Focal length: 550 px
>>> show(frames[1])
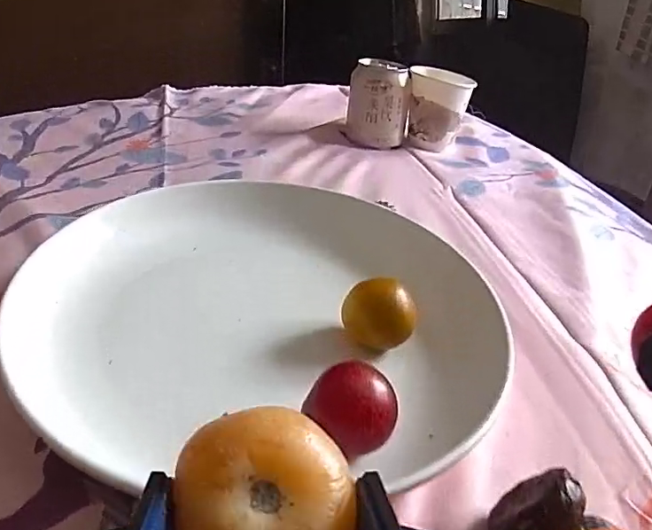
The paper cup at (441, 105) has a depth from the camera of 57 cm.
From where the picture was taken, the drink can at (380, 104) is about 56 cm away.
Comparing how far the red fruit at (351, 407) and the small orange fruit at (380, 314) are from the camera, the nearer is the red fruit.
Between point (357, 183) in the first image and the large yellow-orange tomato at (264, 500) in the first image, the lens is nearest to the large yellow-orange tomato at (264, 500) in the first image.
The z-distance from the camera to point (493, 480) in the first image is 23 cm.
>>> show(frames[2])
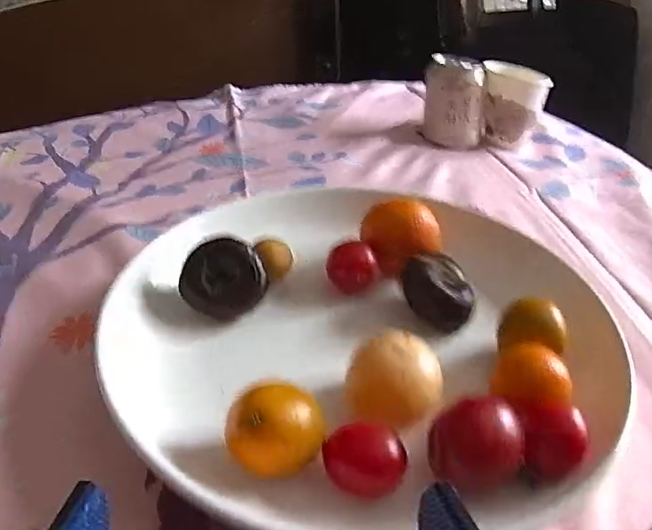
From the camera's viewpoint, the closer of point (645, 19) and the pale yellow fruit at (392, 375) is the pale yellow fruit at (392, 375).
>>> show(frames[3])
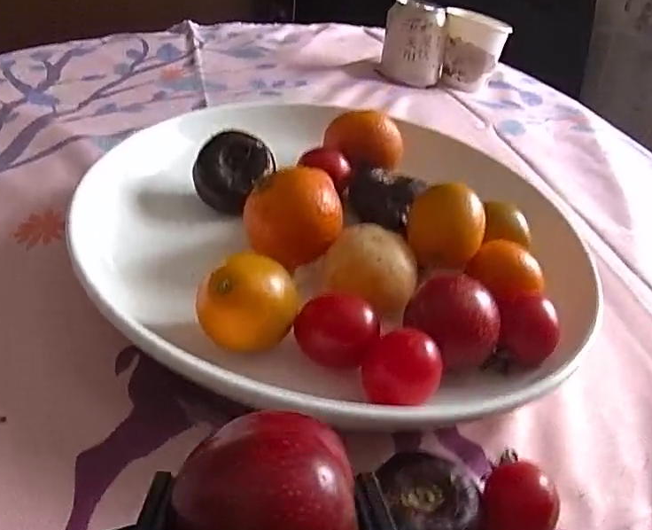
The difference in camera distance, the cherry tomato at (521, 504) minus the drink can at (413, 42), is -38 cm.
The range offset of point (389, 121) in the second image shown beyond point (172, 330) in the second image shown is 35 cm.
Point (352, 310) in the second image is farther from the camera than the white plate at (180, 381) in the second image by 6 cm.
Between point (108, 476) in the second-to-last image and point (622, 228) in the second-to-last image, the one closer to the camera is point (108, 476) in the second-to-last image.
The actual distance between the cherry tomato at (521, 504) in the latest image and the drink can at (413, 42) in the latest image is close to 49 cm.
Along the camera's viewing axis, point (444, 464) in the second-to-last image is 19 cm out.
